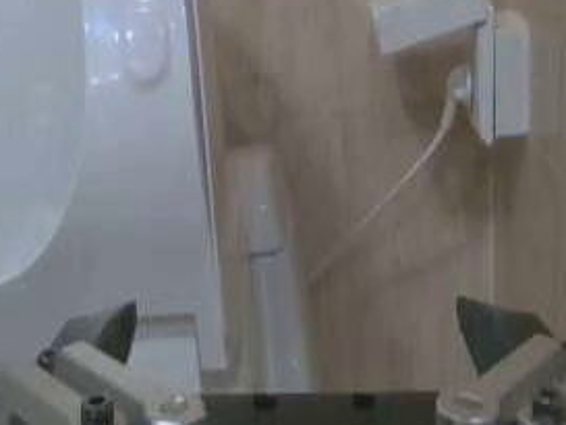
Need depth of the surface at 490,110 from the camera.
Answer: 0.741 metres from the camera.
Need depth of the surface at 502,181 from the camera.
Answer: 0.848 metres from the camera.
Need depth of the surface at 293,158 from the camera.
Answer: 0.857 metres from the camera.
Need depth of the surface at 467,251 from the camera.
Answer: 0.917 metres from the camera.
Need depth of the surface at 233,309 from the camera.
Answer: 0.546 metres from the camera.
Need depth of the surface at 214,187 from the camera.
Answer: 0.499 metres from the camera.
